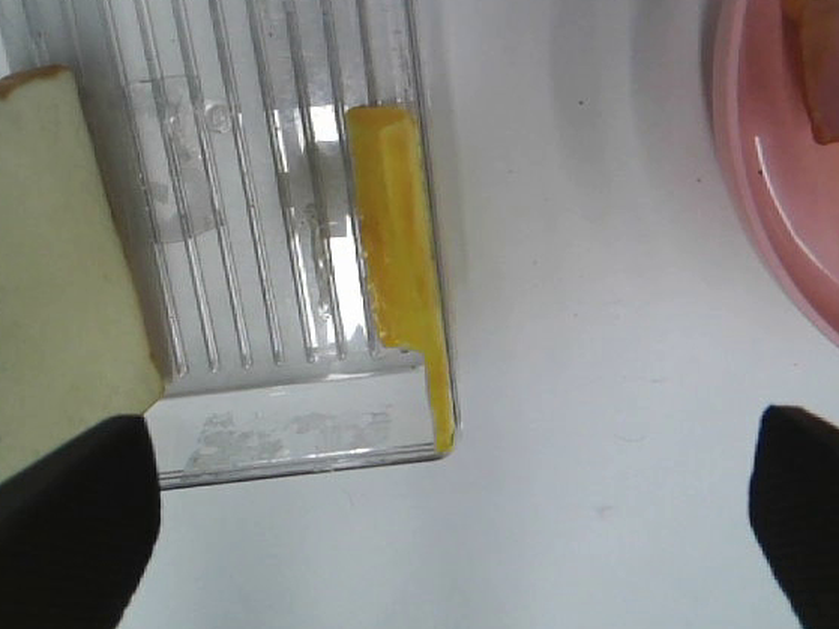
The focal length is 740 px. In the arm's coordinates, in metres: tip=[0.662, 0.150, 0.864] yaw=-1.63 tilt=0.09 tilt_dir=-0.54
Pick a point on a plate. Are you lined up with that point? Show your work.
Plate: pixel (803, 200)
Where the gripper would land: (440, 326)
Offset right in the picture ≈ 0.120 m
Offset up in the picture ≈ 0.020 m
Picture right, in the arm's axes = (cos(yaw), sin(yaw)) = (cos(-1.63), sin(-1.63)) = (-0.059, -0.998)
Picture up, in the arm's axes = (-sin(yaw), cos(yaw)) = (0.998, -0.059)
Move = offset right × picture right + offset up × picture up = 0.120 × (-0.059, -0.998) + 0.020 × (0.998, -0.059) = (0.013, -0.121) m
Target = tip + move = (0.662, 0.150) + (0.013, -0.121) = (0.675, 0.029) m
Length of the move = √(0.013² + (-0.121)²) = 0.122 m
Lined up (within 0.02 m)? 0.122 ≥ 0.02, so no
